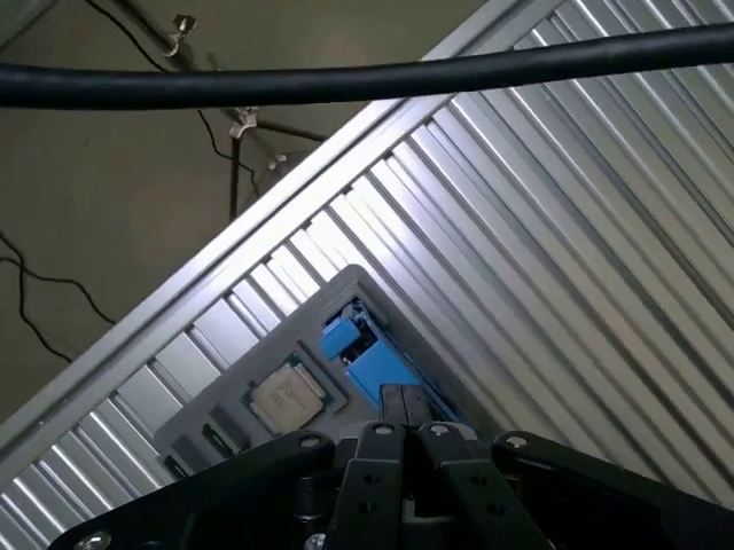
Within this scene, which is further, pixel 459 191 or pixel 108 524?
pixel 459 191

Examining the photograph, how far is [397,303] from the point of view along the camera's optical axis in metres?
0.340

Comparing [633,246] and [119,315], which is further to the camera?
[119,315]

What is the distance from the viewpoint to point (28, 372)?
1193 mm

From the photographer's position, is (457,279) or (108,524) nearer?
(108,524)

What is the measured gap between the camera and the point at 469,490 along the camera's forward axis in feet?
0.270

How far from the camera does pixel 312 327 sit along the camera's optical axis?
13.15 inches

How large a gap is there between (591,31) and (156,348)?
1.334ft

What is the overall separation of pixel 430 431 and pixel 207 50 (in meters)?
1.349

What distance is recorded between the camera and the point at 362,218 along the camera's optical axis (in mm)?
339

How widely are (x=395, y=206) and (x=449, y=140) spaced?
64 mm

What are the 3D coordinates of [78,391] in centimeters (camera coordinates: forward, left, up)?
(34.3, 22.1, -8.6)

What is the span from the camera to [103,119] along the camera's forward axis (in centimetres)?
121.4

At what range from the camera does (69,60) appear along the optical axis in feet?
3.988

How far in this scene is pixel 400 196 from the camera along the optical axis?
0.338 meters

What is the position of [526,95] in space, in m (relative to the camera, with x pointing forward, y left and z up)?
(0.337, -0.120, 0.139)

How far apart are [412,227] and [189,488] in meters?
0.273

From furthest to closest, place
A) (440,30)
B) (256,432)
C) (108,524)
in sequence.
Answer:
(440,30)
(256,432)
(108,524)

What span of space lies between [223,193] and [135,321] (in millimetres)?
920

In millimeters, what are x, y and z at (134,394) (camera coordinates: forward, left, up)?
(342, 177, -88)

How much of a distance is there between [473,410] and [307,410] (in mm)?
125

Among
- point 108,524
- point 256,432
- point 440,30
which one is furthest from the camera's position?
point 440,30

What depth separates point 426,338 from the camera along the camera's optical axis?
341 millimetres
